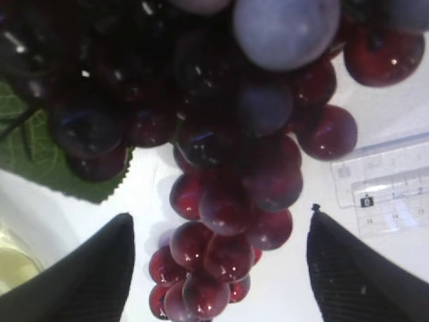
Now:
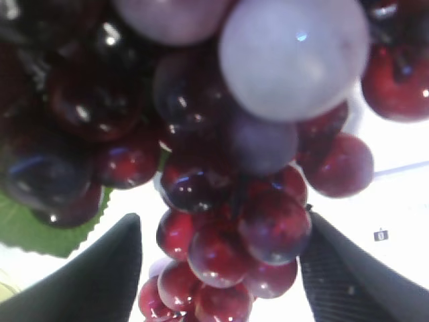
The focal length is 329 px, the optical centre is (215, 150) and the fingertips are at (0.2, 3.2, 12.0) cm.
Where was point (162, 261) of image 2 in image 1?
[170, 230]
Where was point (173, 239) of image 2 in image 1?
[184, 200]
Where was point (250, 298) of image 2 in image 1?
[251, 253]
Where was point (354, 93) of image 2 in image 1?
[339, 68]
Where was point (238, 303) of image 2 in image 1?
[241, 255]
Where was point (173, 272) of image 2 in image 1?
[183, 233]
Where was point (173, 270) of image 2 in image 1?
[183, 231]
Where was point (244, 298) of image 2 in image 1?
[246, 251]
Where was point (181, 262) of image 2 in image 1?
[191, 222]
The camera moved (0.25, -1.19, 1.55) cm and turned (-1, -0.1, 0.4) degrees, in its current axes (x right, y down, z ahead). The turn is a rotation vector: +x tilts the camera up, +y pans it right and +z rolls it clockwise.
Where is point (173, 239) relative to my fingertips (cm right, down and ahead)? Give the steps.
Match in image 1: (184, 200)
Lens distortion: small
Corrected for the turn = (184, 200) rotated by (1, 0.1, -0.4) degrees = (185, 194)
Disparity in y = 194 - 239 = -45 px
Pixels from centre = 194 - 150 = 44 px
Depth = (focal length * move down - pixels from centre * move ahead) / disparity = (329 * (-1.19) - 44 * 1.55) / (-45) = (-391.51 - 68.2) / (-45) = -459.71 / (-45) = 10.2 cm
Right of the camera = (x - centre x) * depth / focal length = (173 - 215) * 10.2 / 329 = -1.3 cm
Down from the camera = (y - centre y) * depth / focal length = (239 - 150) * 10.2 / 329 = 2.8 cm
Offset = (right, down, depth) - fingertips = (-1.3, 2.8, 10.2) - (0.2, 3.2, 12.0) = (-1.5, -0.4, -1.8) cm
Between the fingers? maybe
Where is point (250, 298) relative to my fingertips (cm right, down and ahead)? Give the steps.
Match in image 1: (251, 253)
Lens distortion: small
Corrected for the turn = (251, 253) rotated by (1, 0.1, -0.4) degrees = (252, 246)
Disparity in y = 246 - 298 = -52 px
Pixels from centre = 246 - 150 = 96 px
Depth = (focal length * move down - pixels from centre * move ahead) / disparity = (329 * (-1.19) - 96 * 1.55) / (-52) = (-391.51 - 148.8) / (-52) = -540.31 / (-52) = 10.4 cm
Right of the camera = (x - centre x) * depth / focal length = (250 - 215) * 10.4 / 329 = 1.1 cm
Down from the camera = (y - centre y) * depth / focal length = (298 - 150) * 10.4 / 329 = 4.7 cm
Offset = (right, down, depth) - fingertips = (1.1, 4.7, 10.4) - (0.2, 3.2, 12.0) = (0.9, 1.5, -1.6) cm
Between the fingers? yes
